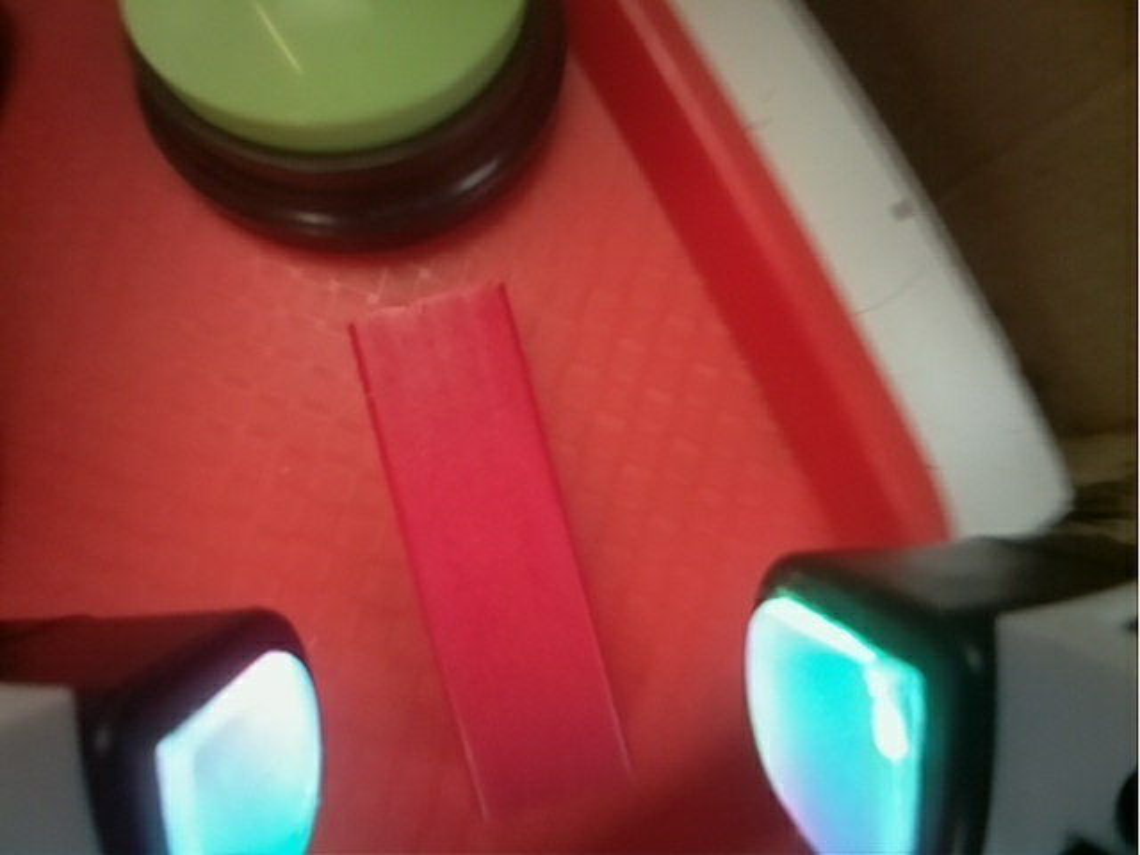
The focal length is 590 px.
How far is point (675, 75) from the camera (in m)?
0.117
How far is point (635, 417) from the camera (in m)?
0.124
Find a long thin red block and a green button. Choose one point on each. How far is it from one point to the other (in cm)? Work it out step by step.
Long thin red block: pixel (490, 535), depth ≈ 10.3 cm
Green button: pixel (332, 72), depth ≈ 9.3 cm
Difference across the image ≈ 8.1 cm
Depth difference = 10.3 − 9.3 = 1.0 cm
Total distance = √(difference across the image² + depth difference²) = √(8.1² + 1.0²) = 8.2 cm
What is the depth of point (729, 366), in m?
0.128
